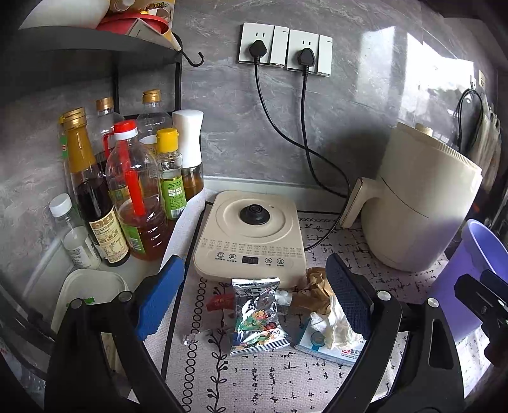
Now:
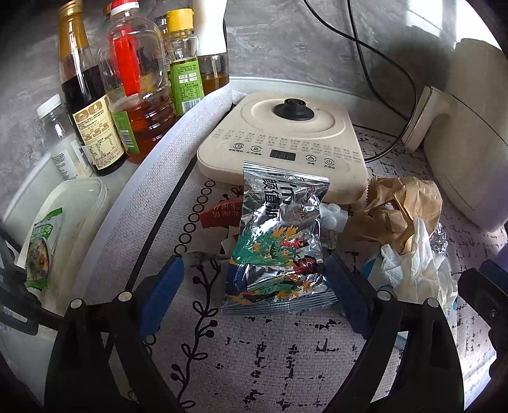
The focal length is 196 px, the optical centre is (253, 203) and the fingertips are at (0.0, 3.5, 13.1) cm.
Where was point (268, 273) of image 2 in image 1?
[252, 333]
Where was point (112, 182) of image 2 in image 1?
[125, 273]
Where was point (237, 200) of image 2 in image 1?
[227, 295]
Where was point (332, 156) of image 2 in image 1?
[282, 255]
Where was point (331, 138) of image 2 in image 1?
[281, 239]
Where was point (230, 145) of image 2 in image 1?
[215, 255]
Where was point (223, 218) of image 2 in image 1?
[221, 306]
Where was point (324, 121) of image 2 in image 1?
[277, 222]
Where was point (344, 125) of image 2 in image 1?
[292, 223]
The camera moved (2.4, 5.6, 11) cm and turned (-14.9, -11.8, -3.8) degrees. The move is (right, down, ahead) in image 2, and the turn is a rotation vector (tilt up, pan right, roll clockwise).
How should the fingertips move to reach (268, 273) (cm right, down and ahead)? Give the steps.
Match in image 1: (252, 333)
Lens distortion: too large to triangulate
Depth by eye ≈ 10.5 cm
Right of the camera ≈ 0.8 cm
Down from the camera ≈ 4.0 cm
Offset = (right, down, depth) - fingertips = (0.8, 4.0, 10.5) - (0.0, 3.5, 13.1) = (0.8, 0.5, -2.6) cm
Between the fingers? maybe
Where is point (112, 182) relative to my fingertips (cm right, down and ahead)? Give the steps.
Match in image 1: (125, 273)
Lens distortion: large, but it mostly cancels out here
With the camera's turn undone = (125, 273) rotated by (14.9, 11.8, 3.8) degrees = (179, 209)
Shift in x = 179 - 112 = 67 px
Pixels from centre = 179 - 253 = -74 px
Depth = (focal length * move right - pixels from centre * move ahead) / shift = (196 * 2.4 - (-74) * 11) / 67 = (470.4 - (-814)) / 67 = 1284.4 / 67 = 19.2 cm
Right of the camera ≈ -17.1 cm
Down from the camera ≈ -2.6 cm
Offset = (right, down, depth) - fingertips = (-17.1, -2.6, 19.2) - (0.0, 3.5, 13.1) = (-17.1, -6.1, 6.1) cm
Between the fingers? no
